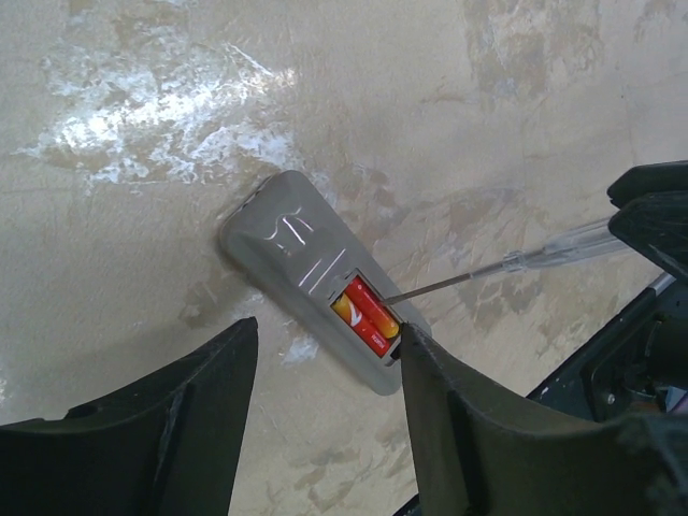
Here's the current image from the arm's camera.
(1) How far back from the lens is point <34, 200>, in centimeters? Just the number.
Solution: 15.3
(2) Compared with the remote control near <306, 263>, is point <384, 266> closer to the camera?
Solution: no
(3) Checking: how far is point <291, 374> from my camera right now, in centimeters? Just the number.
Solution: 21.8
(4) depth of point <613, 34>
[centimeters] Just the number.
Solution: 31.9
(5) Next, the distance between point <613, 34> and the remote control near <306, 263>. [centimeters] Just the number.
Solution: 31.1
